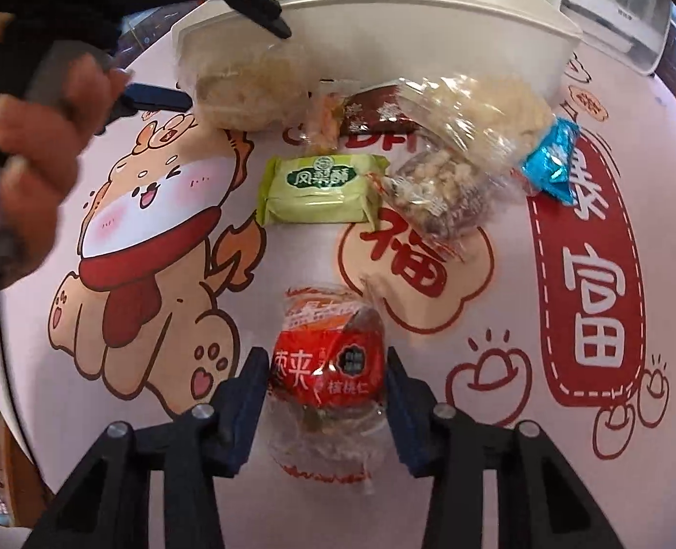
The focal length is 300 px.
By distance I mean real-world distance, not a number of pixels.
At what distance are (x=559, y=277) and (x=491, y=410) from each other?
3.13 inches

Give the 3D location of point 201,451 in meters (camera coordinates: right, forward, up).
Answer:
(-0.034, 0.060, -0.045)

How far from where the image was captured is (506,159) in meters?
0.12

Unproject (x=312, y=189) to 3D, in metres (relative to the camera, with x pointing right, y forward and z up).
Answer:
(-0.013, 0.148, 0.043)

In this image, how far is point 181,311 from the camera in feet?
0.50

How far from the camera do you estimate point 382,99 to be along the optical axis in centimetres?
17.0

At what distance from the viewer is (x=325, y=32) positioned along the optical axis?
0.15 meters

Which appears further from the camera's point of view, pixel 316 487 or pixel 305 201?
pixel 305 201

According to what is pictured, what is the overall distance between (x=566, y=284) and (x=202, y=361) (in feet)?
0.66

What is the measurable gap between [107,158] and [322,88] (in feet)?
0.82

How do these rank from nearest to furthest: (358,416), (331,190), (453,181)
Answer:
(358,416) → (453,181) → (331,190)

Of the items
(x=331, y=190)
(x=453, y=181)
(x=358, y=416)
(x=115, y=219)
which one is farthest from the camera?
(x=115, y=219)

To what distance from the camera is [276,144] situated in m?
0.19

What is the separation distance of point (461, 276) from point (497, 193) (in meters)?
0.06

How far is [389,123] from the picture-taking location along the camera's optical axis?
0.552ft

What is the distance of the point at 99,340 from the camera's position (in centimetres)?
15.2

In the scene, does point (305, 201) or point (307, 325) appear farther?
point (305, 201)

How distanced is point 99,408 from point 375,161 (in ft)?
0.77

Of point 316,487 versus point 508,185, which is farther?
point 508,185

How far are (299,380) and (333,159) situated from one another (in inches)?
4.54

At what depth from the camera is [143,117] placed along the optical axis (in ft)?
0.83

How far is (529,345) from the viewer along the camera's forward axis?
12.0 centimetres

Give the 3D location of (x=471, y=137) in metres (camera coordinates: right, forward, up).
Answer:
(0.059, 0.112, 0.060)
